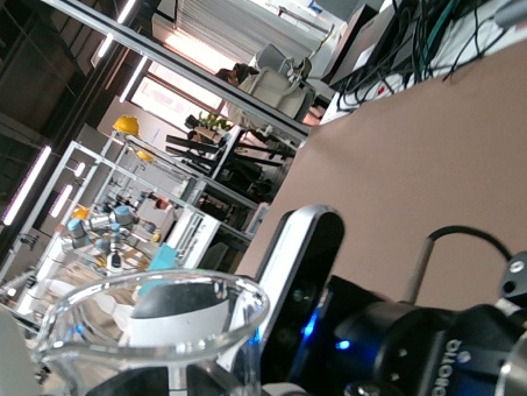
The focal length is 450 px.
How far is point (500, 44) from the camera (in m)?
0.589
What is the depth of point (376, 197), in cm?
70.0
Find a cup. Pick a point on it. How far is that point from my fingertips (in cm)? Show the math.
Where the fingertips would meet: pixel (181, 358), depth ≈ 16.4 cm
Cup: pixel (152, 352), depth ≈ 9.7 cm
Ahead = object depth - fingertip depth = 9.7 - 16.4 = -6.7 cm
Right of the fingertips ≈ -0.2 cm
Down from the fingertips ≈ -2.6 cm
Distance = sqrt(ahead^2 + right^2 + down^2) = sqrt((-6.7)^2 + (-0.2)^2 + (-2.6)^2) = 7.2 cm
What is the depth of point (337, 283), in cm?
22.1
